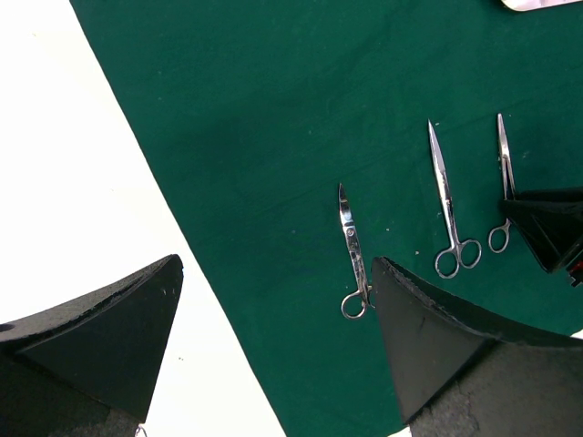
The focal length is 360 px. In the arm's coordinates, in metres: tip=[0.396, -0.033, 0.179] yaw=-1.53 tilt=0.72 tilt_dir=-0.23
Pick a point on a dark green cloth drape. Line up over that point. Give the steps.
Dark green cloth drape: at (260, 104)
Where the gripper would land: (244, 207)
Gap right in the picture ≈ 0.014 m
Gap up in the picture ≈ 0.082 m
Picture right, in the arm's axes = (cos(yaw), sin(yaw)) = (cos(-1.53), sin(-1.53)) = (0.041, -0.999)
Picture up, in the arm's axes = (-sin(yaw), cos(yaw)) = (0.999, 0.041)
Move = gap right × picture right + gap up × picture up = 0.014 × (0.041, -0.999) + 0.082 × (0.999, 0.041) = (0.082, -0.011) m
New position = tip + move = (0.396, -0.033) + (0.082, -0.011) = (0.478, -0.044) m
Length of the move = √(0.082² + (-0.011)²) = 0.083 m
Lined up before moving (within 0.02 m)? 0.083 ≥ 0.02, so no
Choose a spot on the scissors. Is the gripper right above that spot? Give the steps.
Scissors: at (456, 248)
Where the gripper would land: (244, 207)
Gap right in the picture ≈ 0.208 m
Gap up in the picture ≈ -0.047 m
Picture right, in the arm's axes = (cos(yaw), sin(yaw)) = (cos(-1.53), sin(-1.53)) = (0.041, -0.999)
Picture up, in the arm's axes = (-sin(yaw), cos(yaw)) = (0.999, 0.041)
Move = gap right × picture right + gap up × picture up = 0.208 × (0.041, -0.999) + (-0.047) × (0.999, 0.041) = (-0.038, -0.210) m
New position = tip + move = (0.396, -0.033) + (-0.038, -0.210) = (0.358, -0.243) m
Length of the move = √((-0.038)² + (-0.210)²) = 0.213 m
Lined up (within 0.02 m)? 0.213 ≥ 0.02, so no
